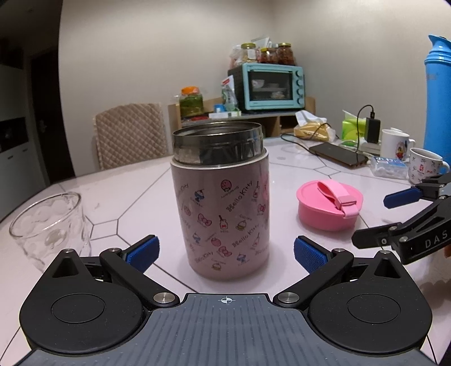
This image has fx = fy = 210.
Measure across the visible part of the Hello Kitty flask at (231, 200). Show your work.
Physical size ≈ 7.6 cm
Opposite edges: (177, 202), (269, 199)
Size in pixels = √((269 - 177)² + (202 - 199)²) = 92 px
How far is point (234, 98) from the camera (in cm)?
119.2
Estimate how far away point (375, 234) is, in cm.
14.9
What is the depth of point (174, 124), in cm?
125.8
